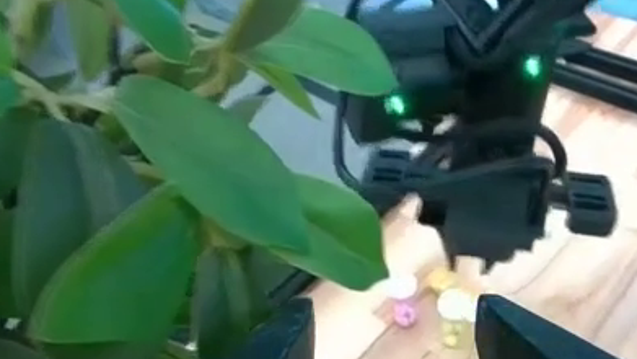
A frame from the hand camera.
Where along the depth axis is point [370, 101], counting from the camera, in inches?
About 12.6in.
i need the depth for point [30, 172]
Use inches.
About 3.2in.
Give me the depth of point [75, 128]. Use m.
About 0.092m.
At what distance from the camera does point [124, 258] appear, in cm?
About 8.0cm.
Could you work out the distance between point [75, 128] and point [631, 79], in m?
About 0.742m.
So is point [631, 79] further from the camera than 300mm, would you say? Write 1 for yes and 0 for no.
1
